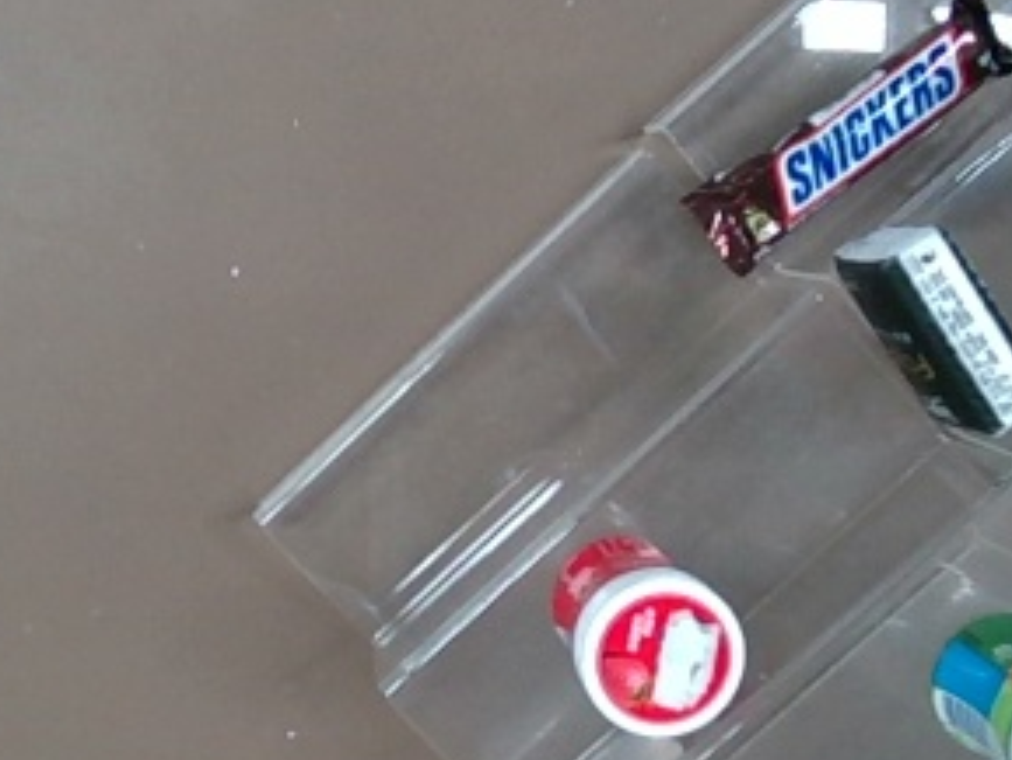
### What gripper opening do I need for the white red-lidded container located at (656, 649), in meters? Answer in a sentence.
Edge to edge, the white red-lidded container located at (656, 649) spans 0.046 metres.

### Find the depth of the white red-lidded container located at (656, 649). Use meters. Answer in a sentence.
The distance between the lens and the white red-lidded container located at (656, 649) is 0.410 metres.

